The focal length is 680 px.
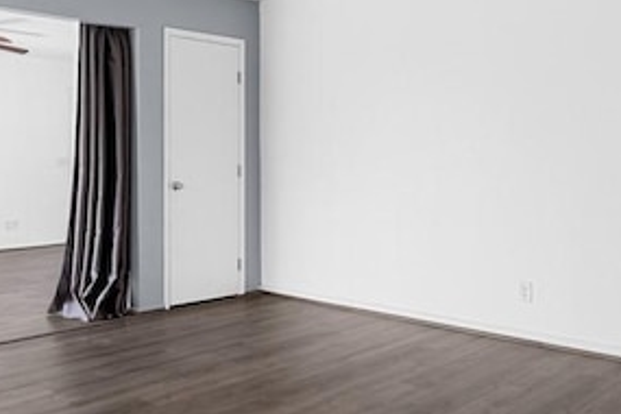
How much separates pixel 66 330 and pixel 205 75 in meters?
2.34

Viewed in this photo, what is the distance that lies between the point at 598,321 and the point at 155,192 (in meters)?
3.20

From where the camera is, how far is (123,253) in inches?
206

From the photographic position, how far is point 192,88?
5.56m

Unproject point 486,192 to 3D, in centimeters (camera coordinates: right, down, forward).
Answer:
(115, -11, 472)

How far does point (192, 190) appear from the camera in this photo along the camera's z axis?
5604mm

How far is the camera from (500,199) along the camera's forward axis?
4668 mm

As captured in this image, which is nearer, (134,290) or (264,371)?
(264,371)

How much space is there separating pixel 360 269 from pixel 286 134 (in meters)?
1.35

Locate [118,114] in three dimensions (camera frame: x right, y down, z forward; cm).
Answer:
(-150, -72, 514)

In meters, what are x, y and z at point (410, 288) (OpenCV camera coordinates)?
(0.71, 0.59, 5.16)

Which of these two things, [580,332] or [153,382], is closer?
[153,382]

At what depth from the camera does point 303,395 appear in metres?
3.52

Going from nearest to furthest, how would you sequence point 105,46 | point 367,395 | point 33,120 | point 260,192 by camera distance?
point 367,395
point 105,46
point 260,192
point 33,120

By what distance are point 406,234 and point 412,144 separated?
0.66 meters

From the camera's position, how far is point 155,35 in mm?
5254

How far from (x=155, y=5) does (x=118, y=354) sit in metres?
2.72

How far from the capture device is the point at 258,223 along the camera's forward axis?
619cm

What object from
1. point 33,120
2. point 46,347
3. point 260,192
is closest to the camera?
point 46,347

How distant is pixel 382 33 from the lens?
5.19 m

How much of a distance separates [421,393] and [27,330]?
111 inches

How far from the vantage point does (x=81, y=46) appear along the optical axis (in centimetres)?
501

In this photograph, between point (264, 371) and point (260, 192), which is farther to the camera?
point (260, 192)
